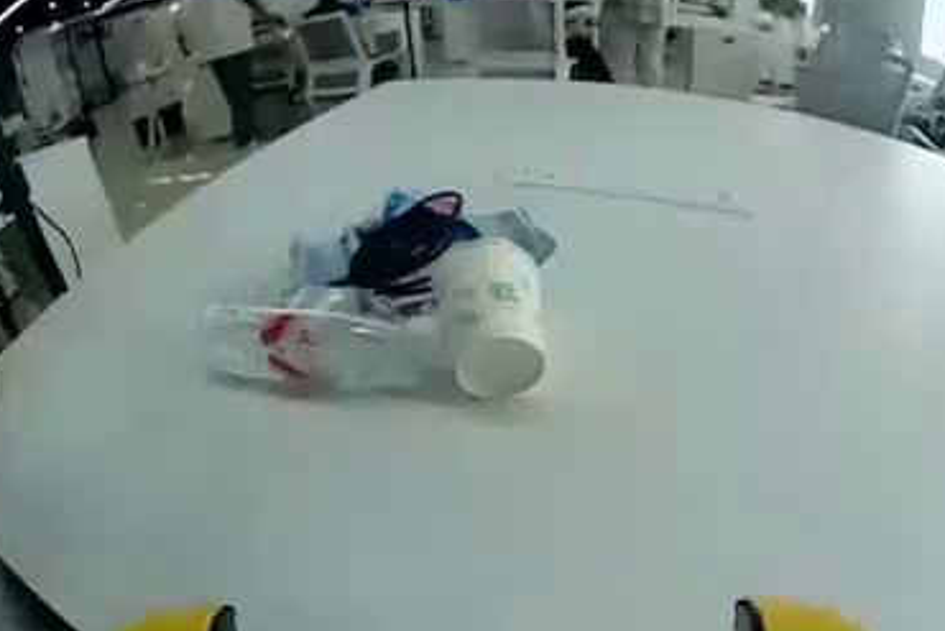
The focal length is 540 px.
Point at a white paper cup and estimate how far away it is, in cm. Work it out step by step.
Location: (486, 282)
Edges: (482, 242), (498, 397)
Span in the image = √((498 - 482)² + (397 - 242)²) = 156 px
Physical span ≈ 10.0 cm
Depth = focal length × physical span / span in the image = 540 × 10.0 / 156 = 34.6 cm
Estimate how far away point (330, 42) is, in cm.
242.2
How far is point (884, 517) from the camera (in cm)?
23.4
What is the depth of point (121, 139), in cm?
428.0
